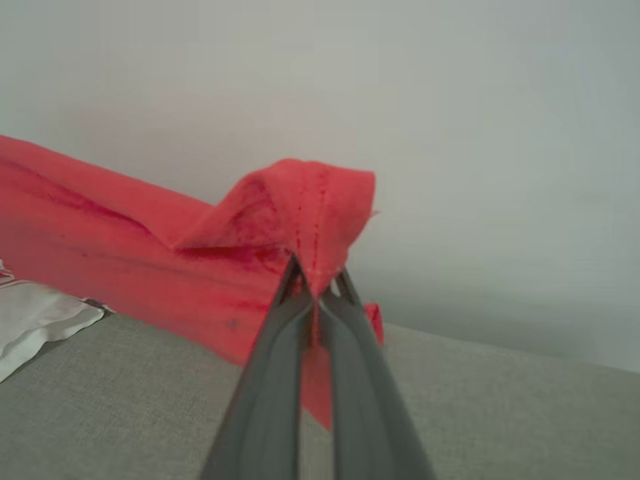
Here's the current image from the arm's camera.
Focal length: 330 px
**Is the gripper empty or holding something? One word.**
Holding

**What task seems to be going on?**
A gripper is holding up a piece of red fabric, perhaps to move or fold it.

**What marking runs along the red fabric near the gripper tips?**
A line of stitching

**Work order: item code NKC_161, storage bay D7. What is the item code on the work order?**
NKC_161

**Is the pale wall located at (x=487, y=134) more than 50 centimeters from where the picture was taken? Reply YES or NO.**
NO

